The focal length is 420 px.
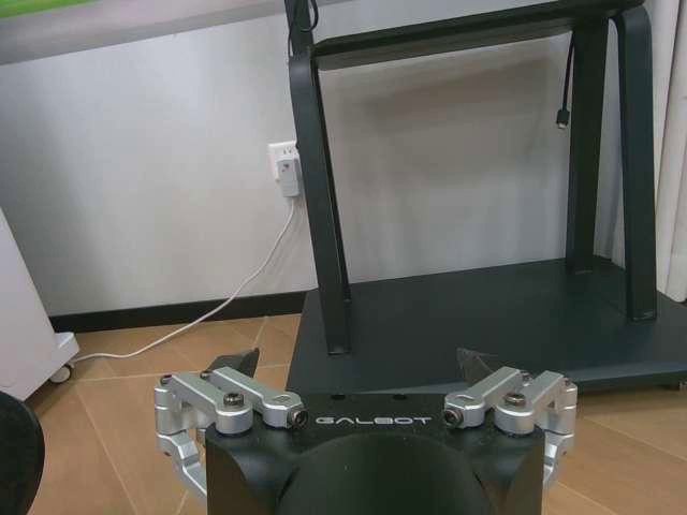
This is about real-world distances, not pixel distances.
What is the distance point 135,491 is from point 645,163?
37.34 inches

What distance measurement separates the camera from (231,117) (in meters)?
0.951

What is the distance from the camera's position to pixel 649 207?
2.221 ft

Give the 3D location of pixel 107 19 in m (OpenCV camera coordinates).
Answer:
(-0.493, -0.517, 0.895)

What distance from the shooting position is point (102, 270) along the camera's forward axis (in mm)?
1115

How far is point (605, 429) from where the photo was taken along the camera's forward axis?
0.621m

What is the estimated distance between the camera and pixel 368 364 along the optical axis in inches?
28.06

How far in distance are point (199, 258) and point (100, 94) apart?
0.435 meters

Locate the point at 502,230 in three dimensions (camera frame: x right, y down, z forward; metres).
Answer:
(0.392, -0.073, 1.001)

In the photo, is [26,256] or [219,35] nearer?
[219,35]

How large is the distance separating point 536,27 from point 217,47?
24.73 inches

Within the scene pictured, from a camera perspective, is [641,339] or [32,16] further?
[32,16]

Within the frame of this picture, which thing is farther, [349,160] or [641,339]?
[349,160]

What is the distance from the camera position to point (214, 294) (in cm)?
111.8

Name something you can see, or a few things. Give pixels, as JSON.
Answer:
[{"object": "white cable", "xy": [213, 311]}]

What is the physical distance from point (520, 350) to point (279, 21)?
2.610 ft

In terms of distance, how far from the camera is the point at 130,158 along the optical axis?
1.001 metres

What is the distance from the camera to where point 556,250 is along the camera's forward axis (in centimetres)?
100.7
